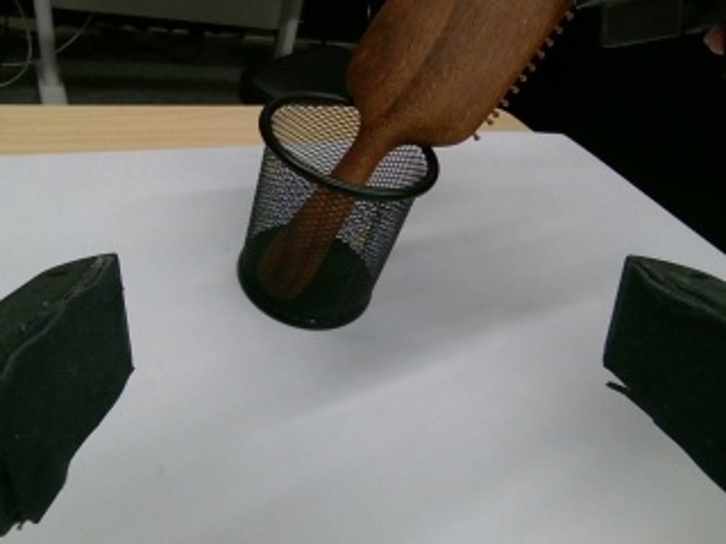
Operator: How far into the scene is the surface at [12, 402], counting from the camera? A rough figure will do.
Robot: I'd estimate 6 cm.
Operator: Does the surface at [366, 499] lie beyond 16 cm of the camera? True or false?
Robot: true
Operator: How much distance lies between the surface at [366, 499] and the surface at [566, 427], point to point? A rough figure will do.
Robot: I'd say 13 cm.
Operator: what depth is the surface at [427, 474] at
A rough figure will do.
Robot: I'd say 23 cm.
Operator: Next: depth of the surface at [228, 37] minus depth of the surface at [146, 379]. A rough figure will do.
Robot: That's about 186 cm.
